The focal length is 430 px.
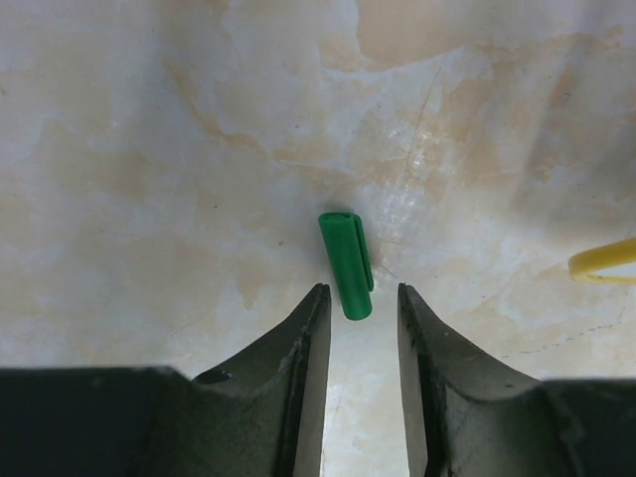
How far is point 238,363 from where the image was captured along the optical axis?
0.087m

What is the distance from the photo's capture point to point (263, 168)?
0.144 meters

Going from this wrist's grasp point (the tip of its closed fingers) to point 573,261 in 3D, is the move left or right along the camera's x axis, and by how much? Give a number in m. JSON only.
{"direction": "right", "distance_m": 0.064}

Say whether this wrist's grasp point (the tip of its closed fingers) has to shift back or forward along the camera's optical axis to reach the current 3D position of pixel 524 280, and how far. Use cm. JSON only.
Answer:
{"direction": "forward", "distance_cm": 2.7}

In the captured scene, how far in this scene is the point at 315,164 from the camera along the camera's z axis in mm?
145

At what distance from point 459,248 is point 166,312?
112 mm

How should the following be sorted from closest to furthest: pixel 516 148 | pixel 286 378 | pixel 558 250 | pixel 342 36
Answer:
pixel 286 378 → pixel 342 36 → pixel 516 148 → pixel 558 250

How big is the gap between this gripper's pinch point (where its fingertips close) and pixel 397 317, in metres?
0.023

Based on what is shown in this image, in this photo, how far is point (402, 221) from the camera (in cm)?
15.7

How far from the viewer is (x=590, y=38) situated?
0.140 m

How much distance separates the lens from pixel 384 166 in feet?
0.487

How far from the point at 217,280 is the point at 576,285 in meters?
0.153

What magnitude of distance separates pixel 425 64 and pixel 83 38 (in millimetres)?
100

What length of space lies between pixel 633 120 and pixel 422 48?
0.092 metres

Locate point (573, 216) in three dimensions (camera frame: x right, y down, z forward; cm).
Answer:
(10.6, -0.9, 16.7)

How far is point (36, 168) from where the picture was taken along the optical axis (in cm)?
13.5

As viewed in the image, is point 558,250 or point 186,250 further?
point 558,250

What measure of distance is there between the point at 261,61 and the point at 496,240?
0.109 m

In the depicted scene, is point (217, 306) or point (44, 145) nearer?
point (44, 145)

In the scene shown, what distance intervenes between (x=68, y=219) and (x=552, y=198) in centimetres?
17.2

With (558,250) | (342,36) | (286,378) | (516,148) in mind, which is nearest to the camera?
(286,378)

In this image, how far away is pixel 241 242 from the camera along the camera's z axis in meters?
0.152

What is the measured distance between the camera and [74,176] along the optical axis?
13.7cm

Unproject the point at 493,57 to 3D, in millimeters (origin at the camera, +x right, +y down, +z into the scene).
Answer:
(59, -61, 139)

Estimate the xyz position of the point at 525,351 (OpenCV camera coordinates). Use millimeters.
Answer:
(97, 53, 191)

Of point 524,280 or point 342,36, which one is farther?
point 524,280

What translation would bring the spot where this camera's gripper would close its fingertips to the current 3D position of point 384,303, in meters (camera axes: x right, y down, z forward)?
(0.010, 0.007, 0.022)
